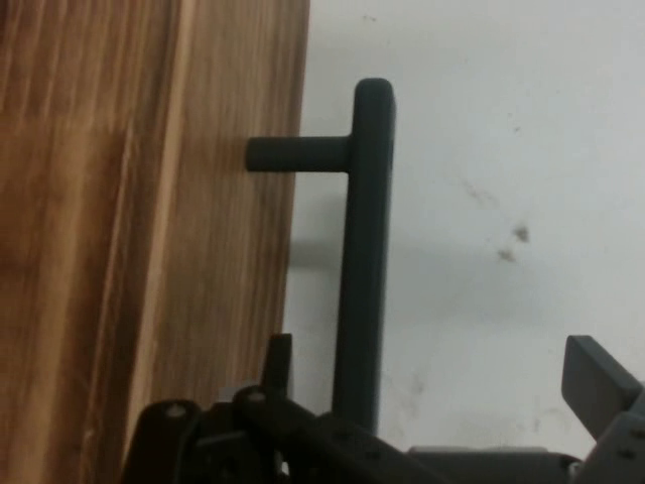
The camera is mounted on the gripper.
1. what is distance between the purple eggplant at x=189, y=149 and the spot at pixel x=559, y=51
I can't answer that: there isn't a purple eggplant in the photo.
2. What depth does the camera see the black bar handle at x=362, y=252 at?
20.6 centimeters
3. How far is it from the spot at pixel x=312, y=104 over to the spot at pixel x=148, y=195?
15.1 centimeters
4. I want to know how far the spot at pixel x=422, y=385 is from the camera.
26.7 centimeters
